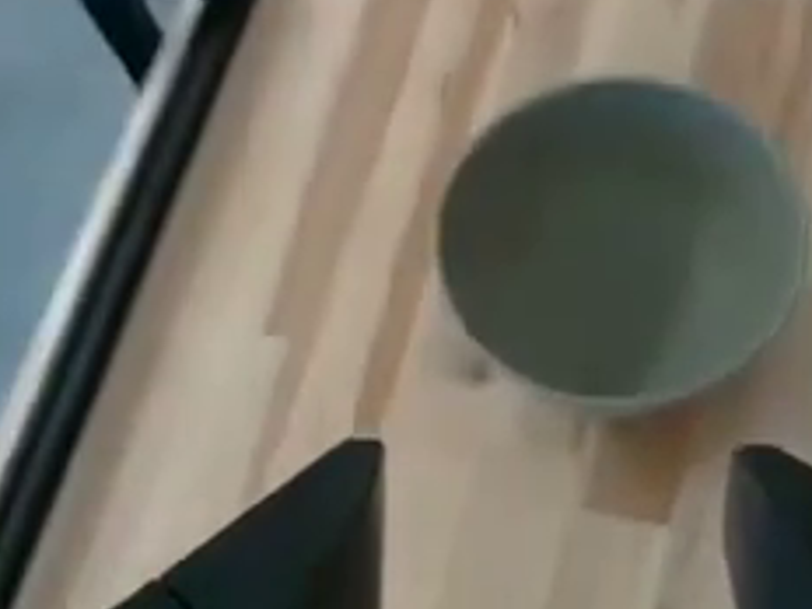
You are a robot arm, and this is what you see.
the grey bowl real width (centimetres): 15
